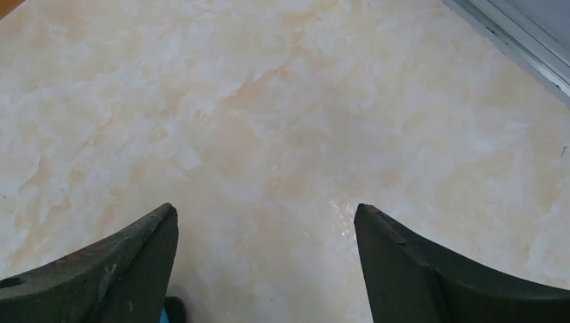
(1) distance from camera to the spot at (x=428, y=313), in centimetres?
Solution: 8.2 cm.
(2) Tell me how far into the scene the spot at (x=71, y=130) sits, measured from the camera. (in centimetres)
Solution: 25.4 cm.
(3) Guess how far the spot at (x=434, y=31) is from the lens. (in centimetres)
Solution: 26.5 cm.
(4) What's the as-the-crow-flies distance from the spot at (x=244, y=154) to the spot at (x=71, y=130), in centimetres?
Solution: 12.2 cm.
